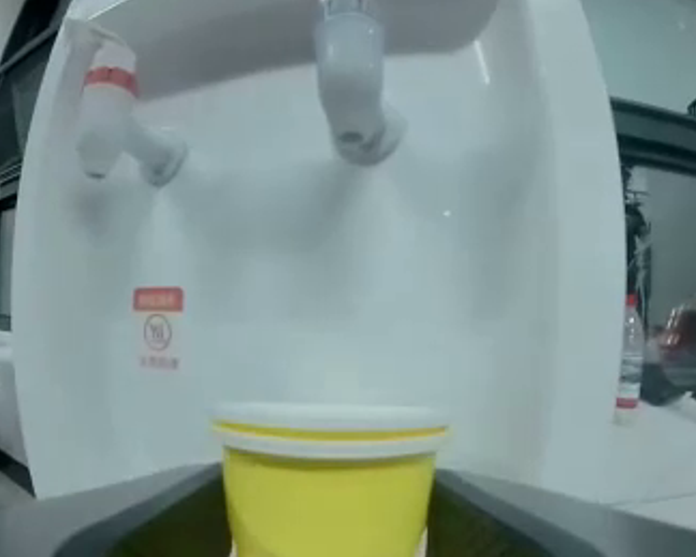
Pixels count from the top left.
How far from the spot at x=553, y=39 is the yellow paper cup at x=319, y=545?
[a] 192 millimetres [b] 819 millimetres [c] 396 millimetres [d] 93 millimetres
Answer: a
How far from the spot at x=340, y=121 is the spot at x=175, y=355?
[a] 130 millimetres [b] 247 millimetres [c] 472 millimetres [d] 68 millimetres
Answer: a
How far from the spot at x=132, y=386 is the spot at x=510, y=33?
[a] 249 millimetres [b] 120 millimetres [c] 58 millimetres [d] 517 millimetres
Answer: a
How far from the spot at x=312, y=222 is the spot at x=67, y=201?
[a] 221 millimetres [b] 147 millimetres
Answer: b
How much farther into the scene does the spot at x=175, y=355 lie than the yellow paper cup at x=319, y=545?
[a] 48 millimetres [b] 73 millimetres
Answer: b
